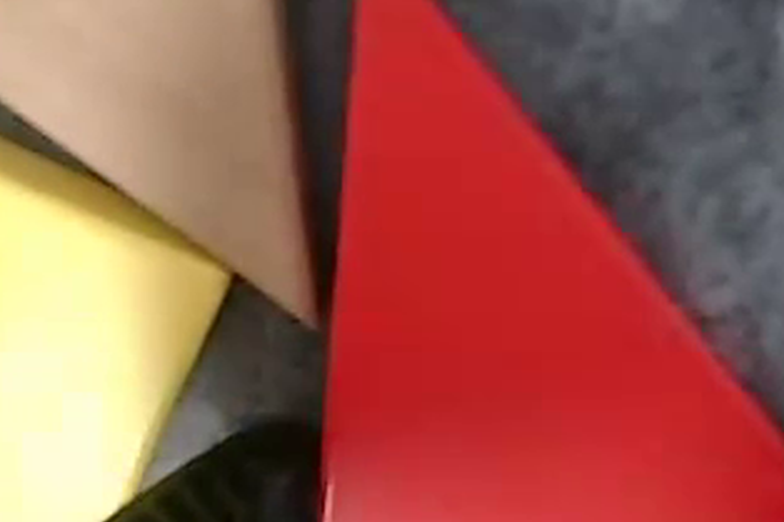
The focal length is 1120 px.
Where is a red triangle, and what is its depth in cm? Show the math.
Pixel: (493, 373)
Opposite edges: (327, 378), (763, 407)
Size in pixels = sqrt((763 - 327)**2 + (407 - 378)**2) = 437 px
Physical size ~ 4.3 cm
Distance = focal length * physical size / size in pixels = 1120 * 4.3 / 437 = 11.0 cm
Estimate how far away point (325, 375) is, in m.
0.12
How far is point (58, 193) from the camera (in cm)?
10.6
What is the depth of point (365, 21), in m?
0.10
